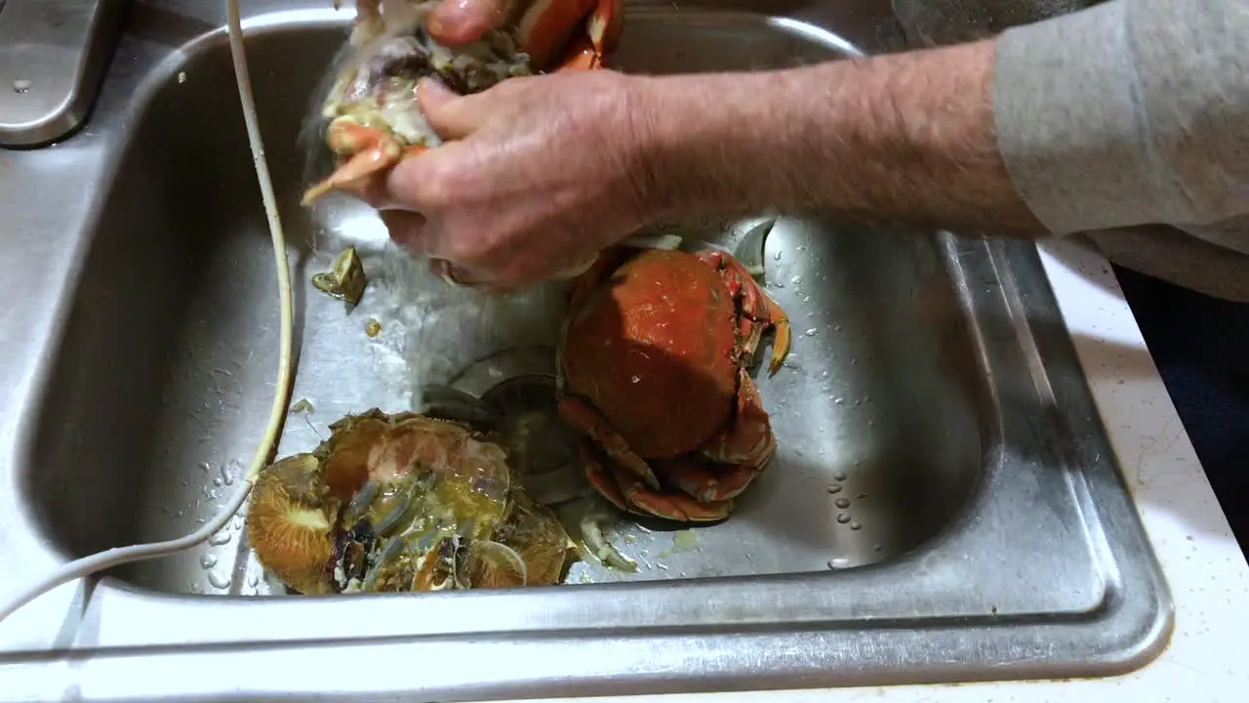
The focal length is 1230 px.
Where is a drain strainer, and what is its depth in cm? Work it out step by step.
Position in the image: (529, 419)
Opposite edges: (495, 354), (570, 499)
Size in the image = √((570 − 495)² + (499 − 354)²) = 163 px
Physical size ≈ 9.9 cm
Distance from the camera = focal length × physical size ÷ size in the image = 1230 × 9.9 ÷ 163 = 74.7 cm
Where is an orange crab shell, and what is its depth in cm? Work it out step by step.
Position in the image: (669, 379)
Opposite edges: (660, 252), (679, 519)
Size in the image = √((679 − 660)² + (519 − 252)²) = 268 px
Physical size ≈ 15.7 cm
Distance from the camera = focal length × physical size ÷ size in the image = 1230 × 15.7 ÷ 268 = 72.1 cm
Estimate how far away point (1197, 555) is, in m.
0.539
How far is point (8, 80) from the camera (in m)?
0.653
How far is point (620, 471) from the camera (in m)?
0.708
